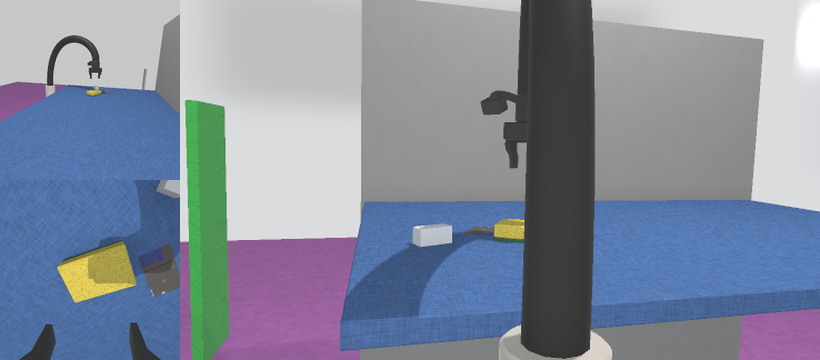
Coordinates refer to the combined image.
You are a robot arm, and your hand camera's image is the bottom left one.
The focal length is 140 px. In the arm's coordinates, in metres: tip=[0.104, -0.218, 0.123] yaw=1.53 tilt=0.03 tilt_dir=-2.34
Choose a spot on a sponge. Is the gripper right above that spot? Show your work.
Sponge: pixel (98, 272)
Where the gripper would land: (97, 280)
Gap right in the image: about 0.002 m
Gap up in the image: about 0.013 m
Image right, in the arm's axes = (cos(yaw), sin(yaw)) = (cos(1.53), sin(1.53)) = (0.041, 0.999)
Image up, in the arm's axes = (-sin(yaw), cos(yaw)) = (-0.999, 0.041)
Move = gap right * image right + gap up * image up = 0.002 * (0.041, 0.999) + 0.013 * (-0.999, 0.041) = (-0.013, 0.003) m
Target = tip + move = (0.104, -0.218) + (-0.013, 0.003) = (0.091, -0.215) m
Distance to move = sqrt((-0.013)^2 + 0.003^2) = 0.013 m
Lined up (within 0.02 m)? 0.013 < 0.02, so yes
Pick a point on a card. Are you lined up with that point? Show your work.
Card: pixel (161, 270)
Where the gripper would land: (97, 280)
Gap right in the image: about 0.108 m
Gap up in the image: about 0.001 m
Image right, in the arm's axes = (cos(yaw), sin(yaw)) = (cos(1.53), sin(1.53)) = (0.041, 0.999)
Image up, in the arm's axes = (-sin(yaw), cos(yaw)) = (-0.999, 0.041)
Move = gap right * image right + gap up * image up = 0.108 * (0.041, 0.999) + 0.001 * (-0.999, 0.041) = (0.003, 0.108) m
Target = tip + move = (0.104, -0.218) + (0.003, 0.108) = (0.107, -0.110) m
Distance to move = sqrt(0.003^2 + 0.108^2) = 0.108 m
Lined up (within 0.02 m)? 0.108 >= 0.02, so no
